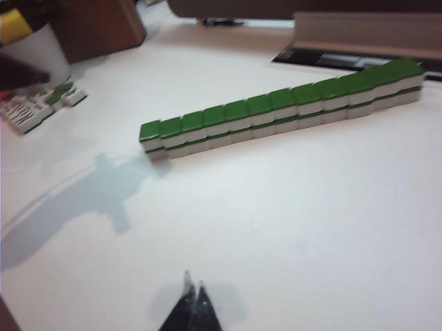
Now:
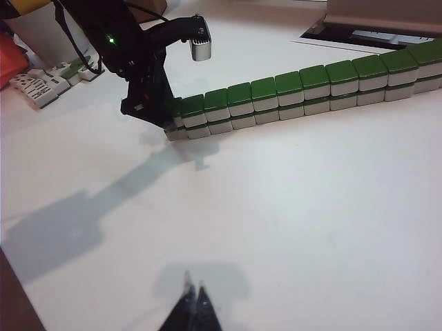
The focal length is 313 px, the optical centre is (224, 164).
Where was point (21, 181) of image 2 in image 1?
[5, 205]
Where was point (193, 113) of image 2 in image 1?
[172, 134]
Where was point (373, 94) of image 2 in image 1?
[336, 112]
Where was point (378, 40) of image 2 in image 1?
[344, 63]
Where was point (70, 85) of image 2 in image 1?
[54, 111]
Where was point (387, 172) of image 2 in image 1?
[349, 183]
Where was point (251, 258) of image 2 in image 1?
[227, 269]
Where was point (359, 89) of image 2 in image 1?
[323, 108]
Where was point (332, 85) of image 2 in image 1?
[298, 106]
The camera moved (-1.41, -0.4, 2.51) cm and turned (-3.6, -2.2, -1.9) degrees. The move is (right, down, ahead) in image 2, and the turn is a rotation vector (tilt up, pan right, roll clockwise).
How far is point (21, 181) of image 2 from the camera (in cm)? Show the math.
Match in image 1: (5, 205)
Lens distortion: small
With the camera's turn undone = (5, 205) rotated by (3.6, 2.2, 1.9) degrees = (23, 178)
Parallax in y = 178 - 181 = -3 px, too small to triangulate
Depth by eye ~ 49.5 cm
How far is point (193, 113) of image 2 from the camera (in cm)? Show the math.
Match in image 1: (172, 134)
Lens distortion: small
With the camera's turn undone = (172, 134) rotated by (3.6, 2.2, 1.9) degrees = (185, 113)
Parallax in x = 185 - 193 = -8 px, too small to triangulate
Depth by eye ~ 42.3 cm
